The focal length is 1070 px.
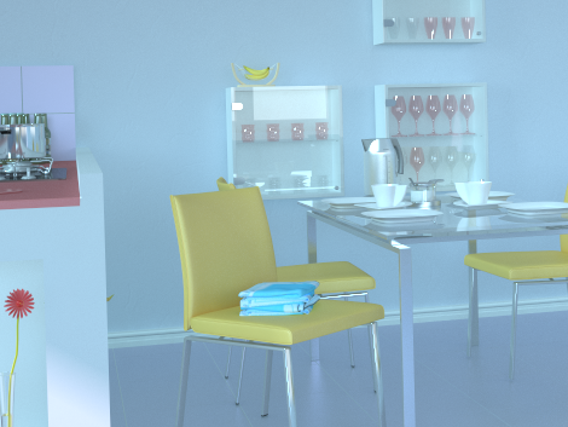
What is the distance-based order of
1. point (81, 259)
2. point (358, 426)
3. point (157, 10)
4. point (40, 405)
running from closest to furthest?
point (81, 259) → point (40, 405) → point (358, 426) → point (157, 10)

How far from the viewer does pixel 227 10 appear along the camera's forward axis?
4.36 meters

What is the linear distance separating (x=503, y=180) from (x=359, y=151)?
669 millimetres

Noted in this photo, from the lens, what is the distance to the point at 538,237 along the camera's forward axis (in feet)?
15.4

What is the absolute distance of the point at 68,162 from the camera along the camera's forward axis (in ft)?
13.4

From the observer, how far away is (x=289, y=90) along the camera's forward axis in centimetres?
427

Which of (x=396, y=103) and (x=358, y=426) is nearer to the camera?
(x=358, y=426)

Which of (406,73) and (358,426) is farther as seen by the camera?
(406,73)

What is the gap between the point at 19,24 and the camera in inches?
166

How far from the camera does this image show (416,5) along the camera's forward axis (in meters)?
4.34

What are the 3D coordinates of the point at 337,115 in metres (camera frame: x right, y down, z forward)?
(0.22, -0.40, 4.32)

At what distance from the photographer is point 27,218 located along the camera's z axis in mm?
2358

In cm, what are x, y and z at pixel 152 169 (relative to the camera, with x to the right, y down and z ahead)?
(-52, -18, 436)

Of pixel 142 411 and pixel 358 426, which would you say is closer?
pixel 358 426

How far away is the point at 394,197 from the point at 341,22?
49.1 inches

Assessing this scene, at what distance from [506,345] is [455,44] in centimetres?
130

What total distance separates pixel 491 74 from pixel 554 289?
1004 millimetres

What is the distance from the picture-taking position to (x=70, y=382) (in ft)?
7.90

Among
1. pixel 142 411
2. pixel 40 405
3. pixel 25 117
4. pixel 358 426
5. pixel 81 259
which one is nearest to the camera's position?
pixel 81 259

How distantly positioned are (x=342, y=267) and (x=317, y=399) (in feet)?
1.56

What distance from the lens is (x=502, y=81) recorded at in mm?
4609

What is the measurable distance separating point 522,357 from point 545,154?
113cm

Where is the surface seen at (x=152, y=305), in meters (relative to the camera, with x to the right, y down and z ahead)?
(-0.52, 0.36, 4.41)
